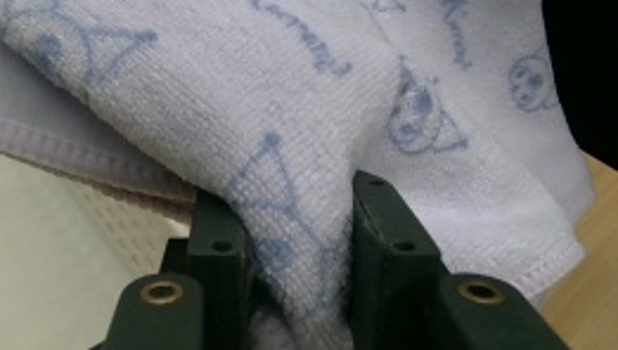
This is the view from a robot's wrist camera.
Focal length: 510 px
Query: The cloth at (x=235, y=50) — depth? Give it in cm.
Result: Somewhere near 8.8 centimetres.
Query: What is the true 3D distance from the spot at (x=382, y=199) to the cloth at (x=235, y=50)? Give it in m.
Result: approx 0.037 metres
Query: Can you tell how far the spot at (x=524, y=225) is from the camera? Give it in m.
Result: The depth is 0.128 metres.
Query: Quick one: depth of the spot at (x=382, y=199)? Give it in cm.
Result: 9.3 centimetres.
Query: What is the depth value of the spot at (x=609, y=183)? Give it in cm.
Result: 51.6 centimetres or so.
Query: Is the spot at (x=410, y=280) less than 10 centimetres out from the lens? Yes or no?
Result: yes
